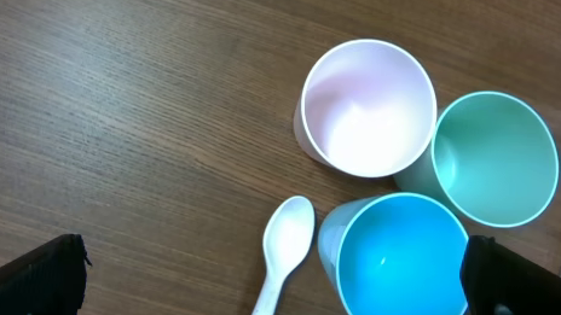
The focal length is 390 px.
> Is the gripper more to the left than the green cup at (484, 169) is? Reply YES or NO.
YES.
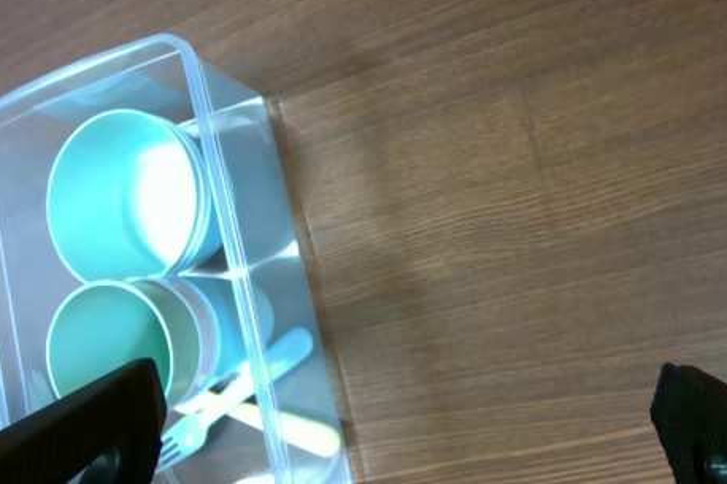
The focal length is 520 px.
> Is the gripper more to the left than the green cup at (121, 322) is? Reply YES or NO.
NO.
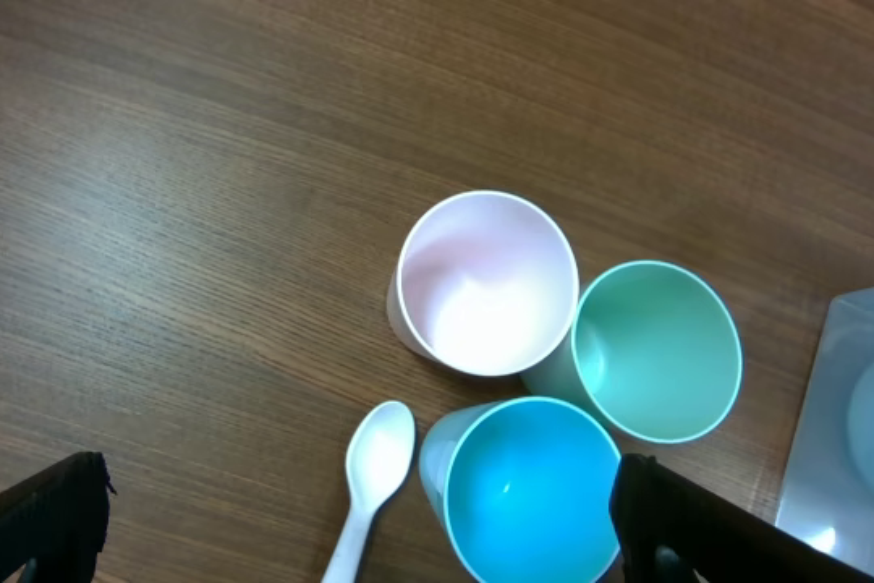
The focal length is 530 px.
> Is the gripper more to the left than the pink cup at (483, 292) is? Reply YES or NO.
YES.
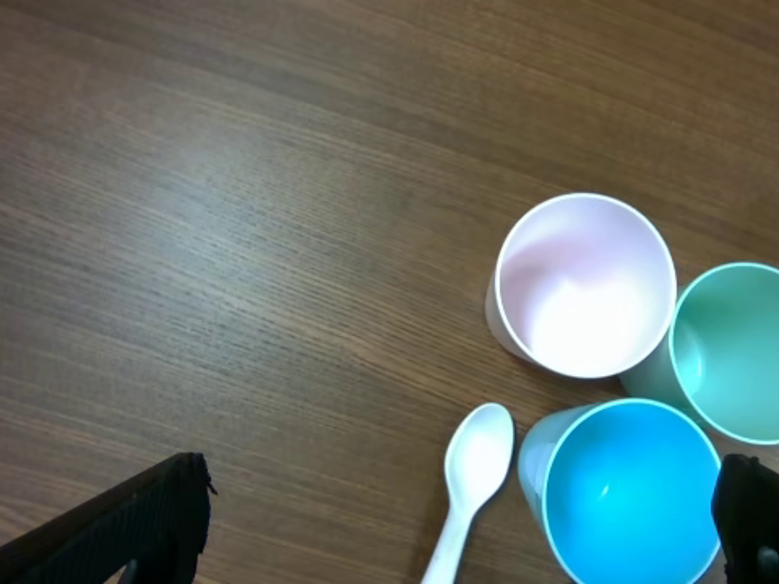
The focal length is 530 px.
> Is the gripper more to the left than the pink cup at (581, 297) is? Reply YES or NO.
YES.
